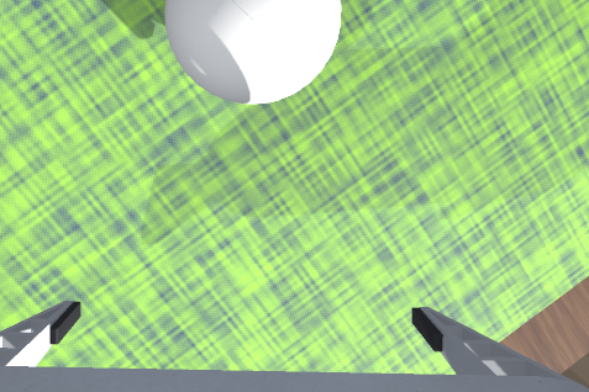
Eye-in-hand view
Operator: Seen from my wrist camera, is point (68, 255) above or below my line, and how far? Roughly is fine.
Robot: Up by 7 mm
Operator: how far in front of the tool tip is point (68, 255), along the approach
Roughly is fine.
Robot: About 32 mm
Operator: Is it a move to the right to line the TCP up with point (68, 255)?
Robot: Nope
